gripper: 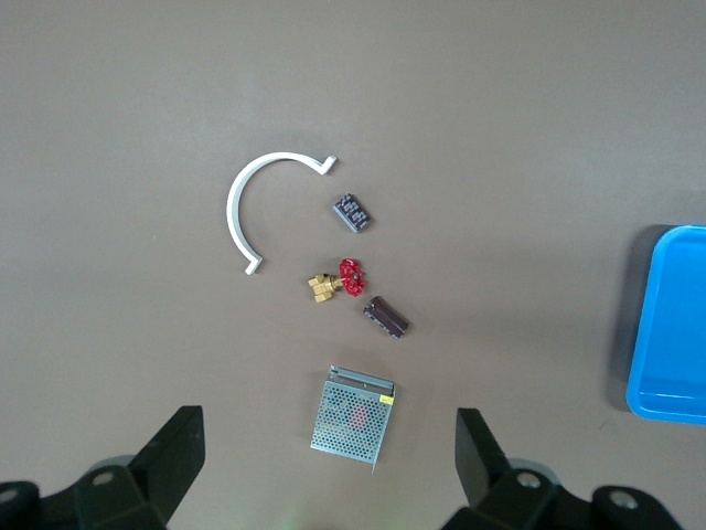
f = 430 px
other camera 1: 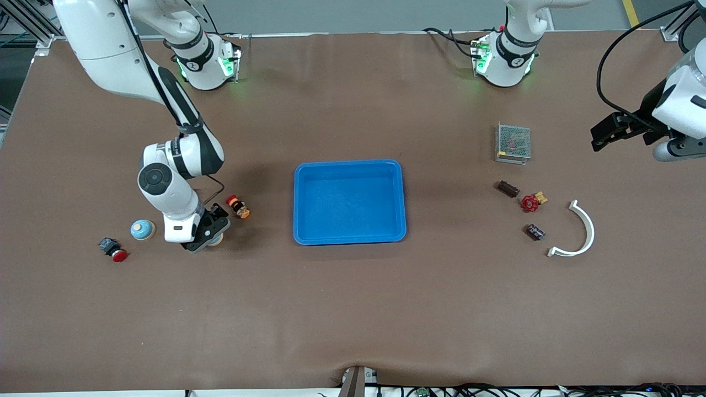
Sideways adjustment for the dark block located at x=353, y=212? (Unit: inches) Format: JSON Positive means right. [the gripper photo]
{"right_in": 0.2}
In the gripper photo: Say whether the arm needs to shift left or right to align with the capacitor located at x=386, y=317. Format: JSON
{"estimate": "right"}
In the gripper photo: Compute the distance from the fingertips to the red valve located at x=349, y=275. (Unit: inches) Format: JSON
{"estimate_in": 15.8}
